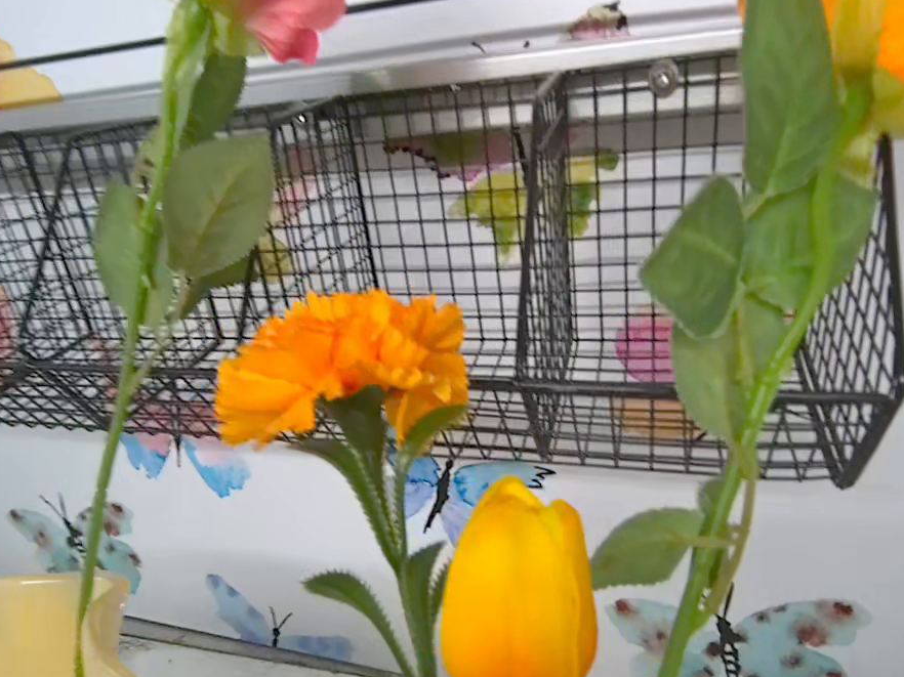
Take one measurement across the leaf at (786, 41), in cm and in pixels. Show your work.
Actual span ≈ 2.0 cm
Opposite edges: (741, 44), (828, 40)
Span in the image = √((828 − 741)² + (44 − 40)²) = 87 px
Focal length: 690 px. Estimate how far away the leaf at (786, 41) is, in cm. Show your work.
Distance = focal length × actual span ÷ span in the image = 690 × 2.0 ÷ 87 = 15.9 cm
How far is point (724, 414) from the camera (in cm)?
17.3
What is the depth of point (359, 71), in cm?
35.0
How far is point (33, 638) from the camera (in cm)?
31.6
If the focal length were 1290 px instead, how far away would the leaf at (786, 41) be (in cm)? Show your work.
Distance = focal length × actual span ÷ span in the image = 1290 × 2.0 ÷ 87 = 29.7 cm
